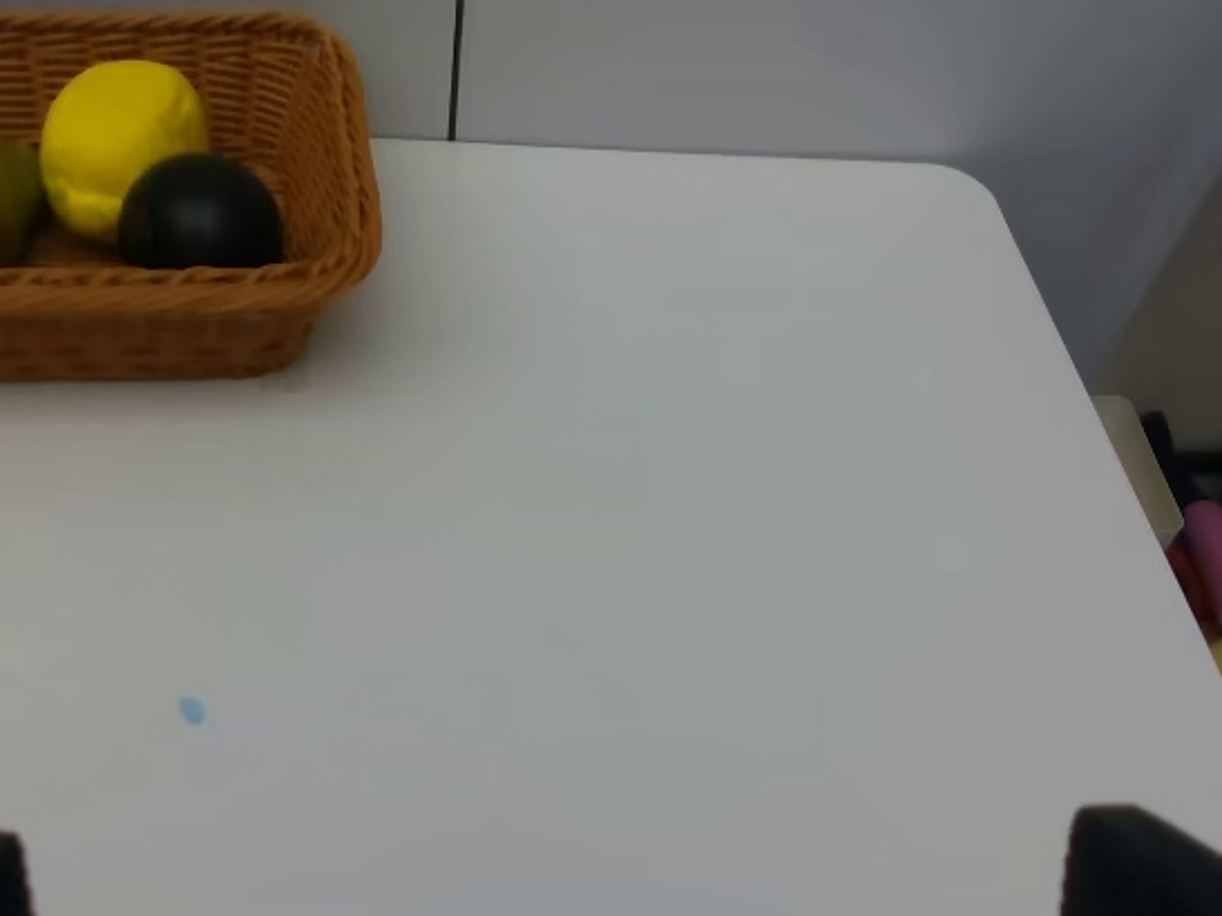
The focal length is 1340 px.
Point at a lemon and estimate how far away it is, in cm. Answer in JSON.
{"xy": [128, 112], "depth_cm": 53.6}
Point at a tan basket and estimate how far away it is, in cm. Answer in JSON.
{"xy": [77, 313], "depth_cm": 47.9}
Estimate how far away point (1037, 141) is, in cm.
69.2
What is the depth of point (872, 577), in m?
0.508
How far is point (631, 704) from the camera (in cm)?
46.0
